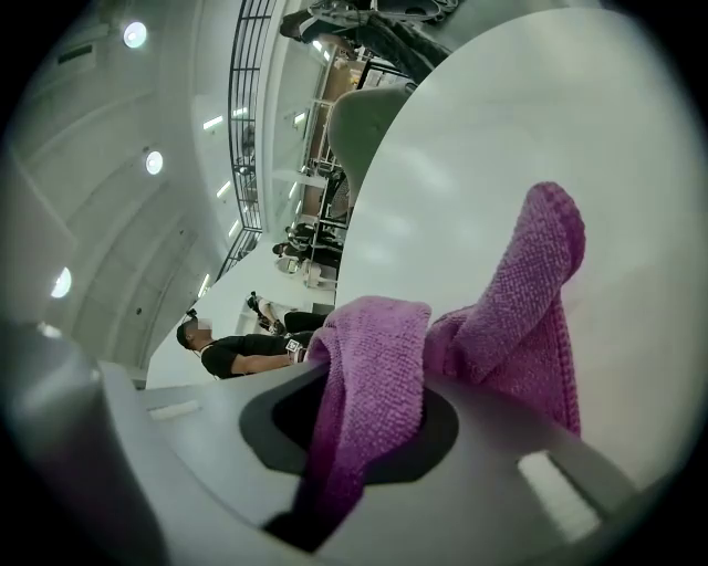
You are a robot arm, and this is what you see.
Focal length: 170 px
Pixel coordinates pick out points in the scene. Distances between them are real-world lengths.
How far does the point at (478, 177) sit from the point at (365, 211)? approximately 20.6 centimeters
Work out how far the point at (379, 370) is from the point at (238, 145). approximately 479.3 centimeters
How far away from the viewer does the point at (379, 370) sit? approximately 7.4 centimeters
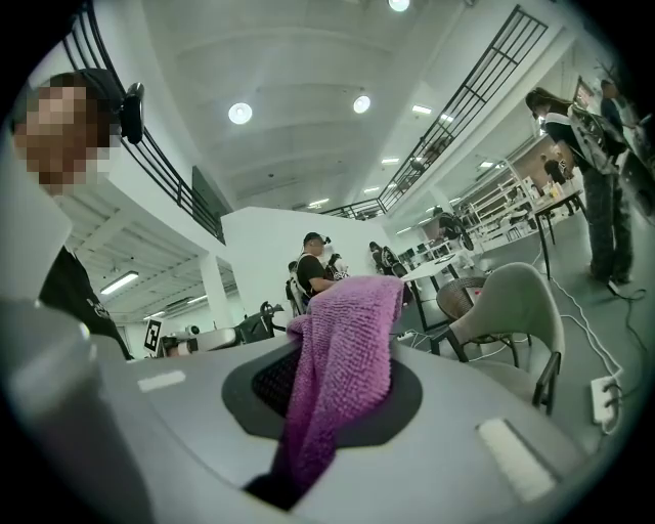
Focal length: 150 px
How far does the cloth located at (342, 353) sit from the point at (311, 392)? approximately 3.4 centimeters
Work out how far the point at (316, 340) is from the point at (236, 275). approximately 385.3 centimeters
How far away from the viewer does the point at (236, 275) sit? approximately 328.3 centimeters
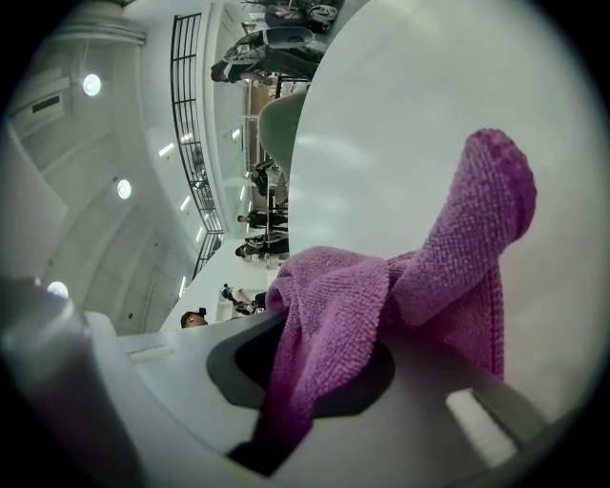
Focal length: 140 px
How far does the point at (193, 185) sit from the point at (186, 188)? approximately 37.9 centimeters
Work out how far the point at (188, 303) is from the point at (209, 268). approximately 99.6 centimeters
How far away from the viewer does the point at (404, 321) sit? approximately 7.7 centimeters
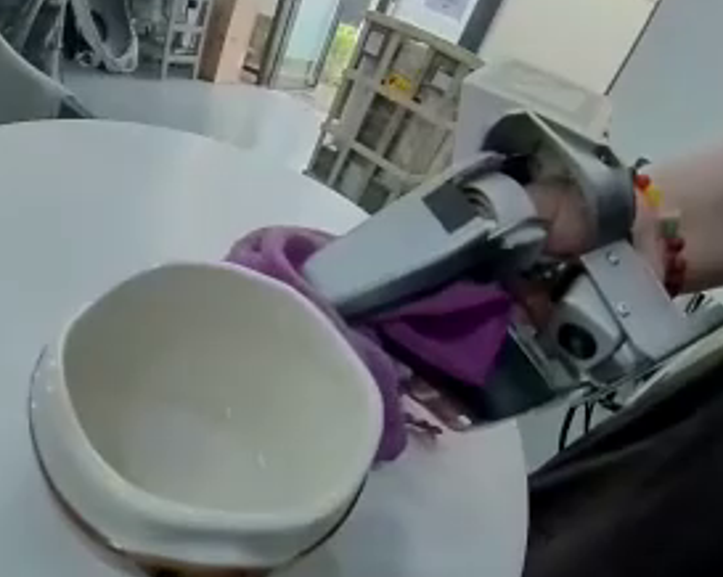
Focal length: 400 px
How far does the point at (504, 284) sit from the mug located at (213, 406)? approximately 13.9 centimeters
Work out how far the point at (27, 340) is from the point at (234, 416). approximately 11.3 centimeters
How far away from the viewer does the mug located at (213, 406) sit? approximately 11.6 centimeters
